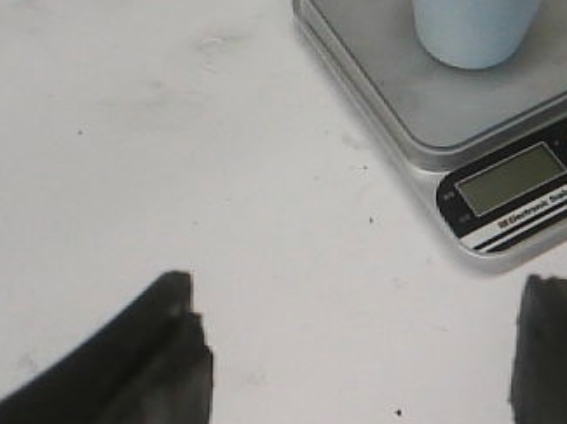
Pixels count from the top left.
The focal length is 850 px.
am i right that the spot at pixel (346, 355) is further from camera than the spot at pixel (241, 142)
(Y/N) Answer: N
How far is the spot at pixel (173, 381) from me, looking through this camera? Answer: 10.7 cm
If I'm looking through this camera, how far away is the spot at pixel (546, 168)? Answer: 41.3 cm
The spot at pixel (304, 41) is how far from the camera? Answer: 49.2 cm
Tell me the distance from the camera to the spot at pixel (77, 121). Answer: 47.2 cm
